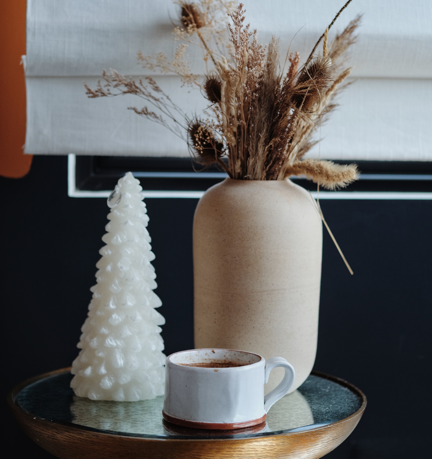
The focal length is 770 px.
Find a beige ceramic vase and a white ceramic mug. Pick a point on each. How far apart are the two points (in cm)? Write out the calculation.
Beige ceramic vase: at (259, 272), depth ≈ 76.2 cm
White ceramic mug: at (221, 388), depth ≈ 67.5 cm
Gap across the image ≈ 10.5 cm
Depth gap = 76.2 − 67.5 = 8.7 cm
Straight-line distance = √(gap across the image² + depth gap²) = √(10.5² + 8.7²) = 13.6 cm
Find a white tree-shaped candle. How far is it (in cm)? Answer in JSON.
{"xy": [122, 310], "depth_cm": 79.1}
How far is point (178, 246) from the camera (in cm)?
102.5
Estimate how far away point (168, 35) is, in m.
0.912
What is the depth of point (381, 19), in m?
0.919
